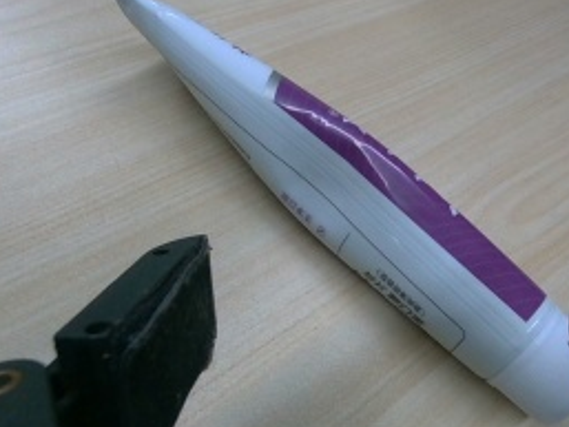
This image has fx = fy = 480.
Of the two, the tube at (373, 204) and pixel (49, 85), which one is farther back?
Pixel (49, 85), I'd say.
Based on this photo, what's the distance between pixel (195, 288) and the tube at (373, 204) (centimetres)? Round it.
About 6 cm apart.
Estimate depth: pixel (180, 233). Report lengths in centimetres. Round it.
The depth is 16 cm.
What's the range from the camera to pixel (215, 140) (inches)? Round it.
7 in or so.
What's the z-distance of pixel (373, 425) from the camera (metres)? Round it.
The depth is 0.13 m.
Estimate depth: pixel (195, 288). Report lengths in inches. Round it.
Maybe 4 in.
